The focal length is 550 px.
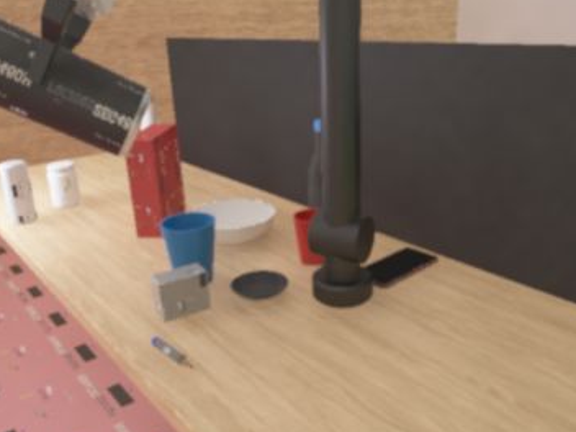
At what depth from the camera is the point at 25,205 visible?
121.5 cm

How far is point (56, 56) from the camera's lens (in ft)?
1.172

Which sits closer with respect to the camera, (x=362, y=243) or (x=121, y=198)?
(x=362, y=243)

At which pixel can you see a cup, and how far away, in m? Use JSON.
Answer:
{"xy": [190, 243], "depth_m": 0.865}

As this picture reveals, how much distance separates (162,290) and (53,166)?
0.668 meters

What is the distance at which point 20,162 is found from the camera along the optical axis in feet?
3.943

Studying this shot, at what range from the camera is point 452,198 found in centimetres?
111.0

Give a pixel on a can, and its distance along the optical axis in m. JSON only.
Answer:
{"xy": [4, 66], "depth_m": 0.344}

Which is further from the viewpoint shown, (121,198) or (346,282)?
(121,198)

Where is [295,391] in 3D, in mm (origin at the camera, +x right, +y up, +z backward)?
(9, -205, -644)

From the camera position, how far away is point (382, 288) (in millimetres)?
871

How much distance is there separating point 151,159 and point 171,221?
196 millimetres

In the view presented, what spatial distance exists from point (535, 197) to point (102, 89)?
824mm

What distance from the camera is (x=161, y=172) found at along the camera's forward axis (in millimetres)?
1104

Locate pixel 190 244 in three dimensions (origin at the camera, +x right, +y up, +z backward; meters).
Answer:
(-0.150, -0.045, -0.866)

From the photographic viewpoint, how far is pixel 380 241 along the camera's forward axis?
1052 millimetres

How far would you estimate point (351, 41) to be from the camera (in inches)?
27.91

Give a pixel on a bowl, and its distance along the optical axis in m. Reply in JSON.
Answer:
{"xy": [238, 218], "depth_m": 1.164}

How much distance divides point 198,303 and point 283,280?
14.2 centimetres
